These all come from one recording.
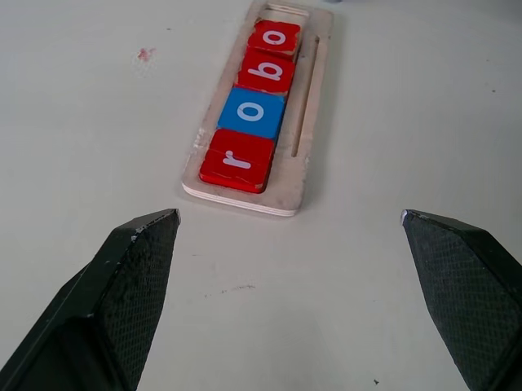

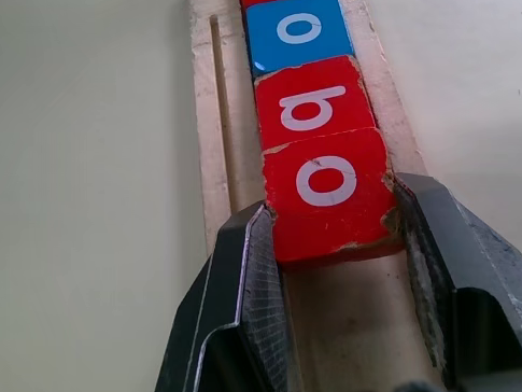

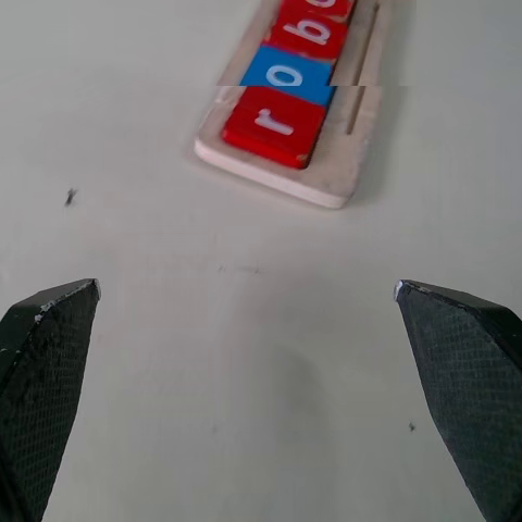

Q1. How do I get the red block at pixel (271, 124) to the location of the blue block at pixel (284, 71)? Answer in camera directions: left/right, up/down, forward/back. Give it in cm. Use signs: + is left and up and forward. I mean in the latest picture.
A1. (-0.8, +2.7, +1.7)

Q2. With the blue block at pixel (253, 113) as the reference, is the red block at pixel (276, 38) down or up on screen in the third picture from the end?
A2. up

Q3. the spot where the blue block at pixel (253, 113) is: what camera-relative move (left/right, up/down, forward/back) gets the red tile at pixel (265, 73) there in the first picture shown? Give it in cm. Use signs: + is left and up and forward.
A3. (+0.7, -2.8, -1.6)

